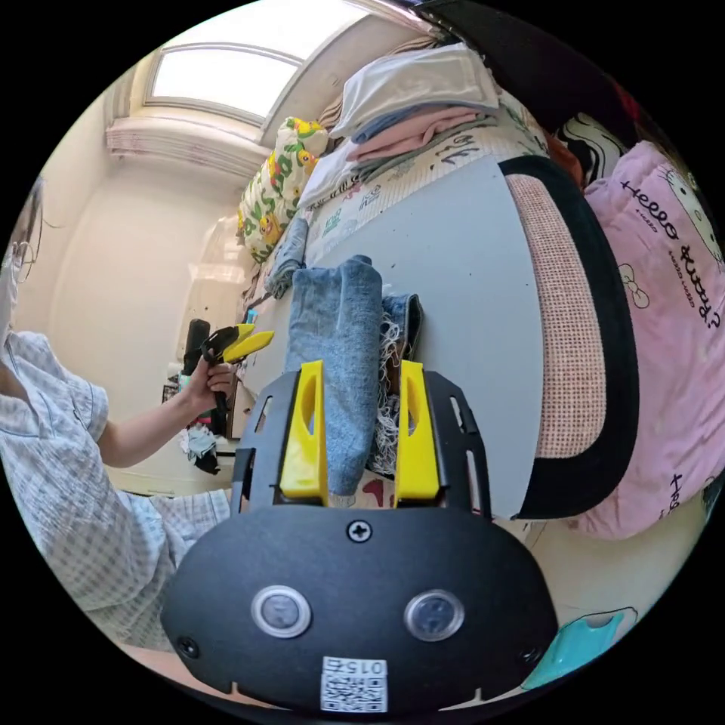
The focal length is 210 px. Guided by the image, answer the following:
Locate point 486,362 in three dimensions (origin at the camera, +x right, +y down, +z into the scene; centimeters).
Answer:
(10.4, -0.5, 15.8)

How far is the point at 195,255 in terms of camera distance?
150.3 cm

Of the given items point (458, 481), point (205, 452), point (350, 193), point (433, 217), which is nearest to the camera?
point (458, 481)

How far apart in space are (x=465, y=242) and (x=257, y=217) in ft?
4.71

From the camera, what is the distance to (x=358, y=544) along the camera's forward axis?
0.135ft

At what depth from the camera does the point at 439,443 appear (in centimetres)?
7.2

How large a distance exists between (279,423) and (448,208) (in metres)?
0.30

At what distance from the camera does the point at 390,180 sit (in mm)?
333

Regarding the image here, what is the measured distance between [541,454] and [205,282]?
2330 millimetres

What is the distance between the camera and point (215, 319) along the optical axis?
1639mm

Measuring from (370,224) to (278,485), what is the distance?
1.381 ft

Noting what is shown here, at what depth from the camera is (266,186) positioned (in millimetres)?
914

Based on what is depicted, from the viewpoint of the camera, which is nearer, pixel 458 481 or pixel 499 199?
pixel 458 481

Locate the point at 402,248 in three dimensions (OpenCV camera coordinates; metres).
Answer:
(0.057, -0.165, 0.265)

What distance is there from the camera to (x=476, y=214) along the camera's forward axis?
178mm

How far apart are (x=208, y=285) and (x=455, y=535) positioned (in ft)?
7.47

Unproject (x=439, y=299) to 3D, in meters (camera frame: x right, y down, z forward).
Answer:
(0.081, -0.072, 0.206)

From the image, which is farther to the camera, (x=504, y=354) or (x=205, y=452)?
(x=205, y=452)

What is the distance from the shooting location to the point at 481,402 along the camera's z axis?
15.6 cm

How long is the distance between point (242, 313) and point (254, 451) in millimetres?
1739

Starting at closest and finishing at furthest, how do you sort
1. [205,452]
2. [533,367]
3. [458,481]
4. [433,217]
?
[458,481] → [533,367] → [433,217] → [205,452]

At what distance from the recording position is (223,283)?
1.64 m

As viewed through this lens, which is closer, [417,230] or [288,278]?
[417,230]
